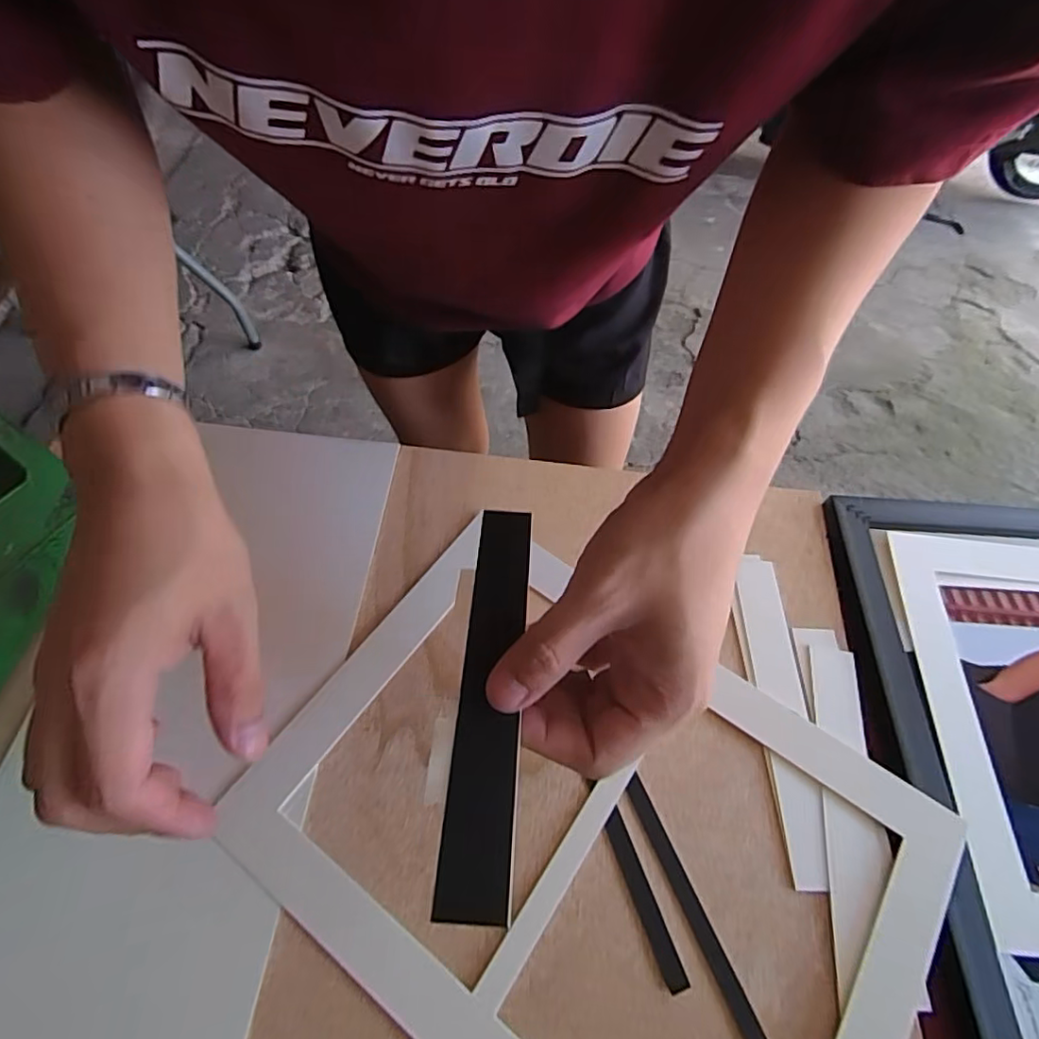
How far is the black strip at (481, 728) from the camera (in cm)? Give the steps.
Edge pixels: (495, 510), (470, 927)
True size ≈ 17.2 cm
Size in the image = √((495 − 470)² + (927 − 510)²) = 418 px
Focal length ≈ 590 px
Distance from the camera = focal length × true size / size in the image = 590 × 17.2 / 418 = 24.3 cm
